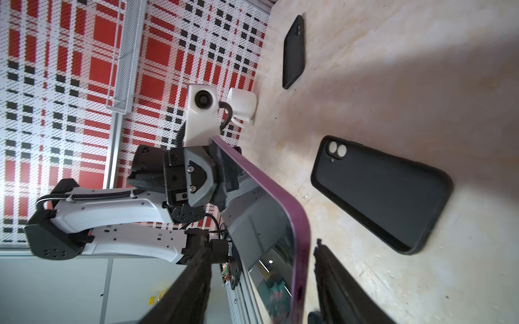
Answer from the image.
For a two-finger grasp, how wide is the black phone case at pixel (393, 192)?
7.4 centimeters.
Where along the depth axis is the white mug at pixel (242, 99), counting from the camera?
57.9 centimeters.
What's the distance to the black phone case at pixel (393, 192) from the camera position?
17.4 centimeters.
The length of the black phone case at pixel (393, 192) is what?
15.1 centimeters.
